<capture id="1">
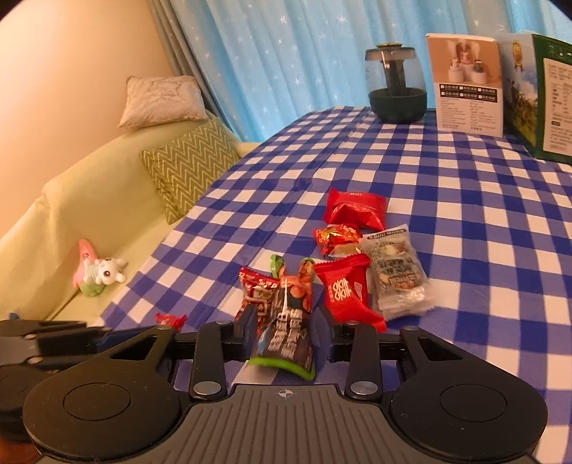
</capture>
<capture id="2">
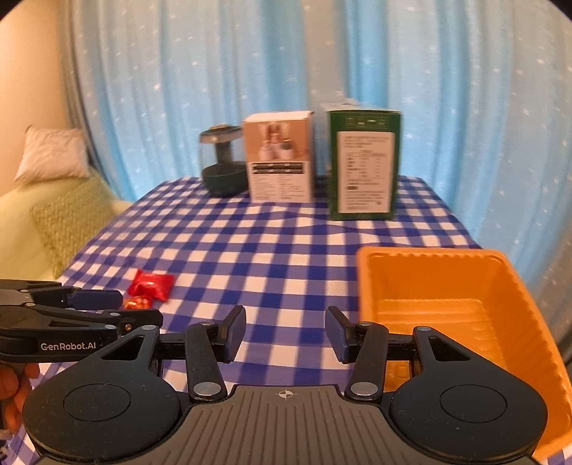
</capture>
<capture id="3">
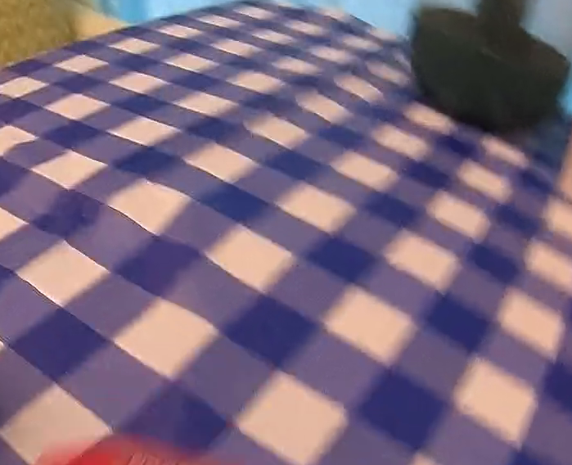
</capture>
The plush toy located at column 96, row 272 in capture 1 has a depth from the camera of 89 centimeters.
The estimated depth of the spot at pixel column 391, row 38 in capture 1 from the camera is 55 centimeters.
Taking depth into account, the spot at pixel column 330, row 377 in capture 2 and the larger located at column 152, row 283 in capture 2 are 27 centimeters apart.
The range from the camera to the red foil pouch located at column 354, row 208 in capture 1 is 25 centimeters.
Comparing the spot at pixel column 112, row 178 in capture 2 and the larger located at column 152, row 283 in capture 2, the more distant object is the spot at pixel column 112, row 178 in capture 2.
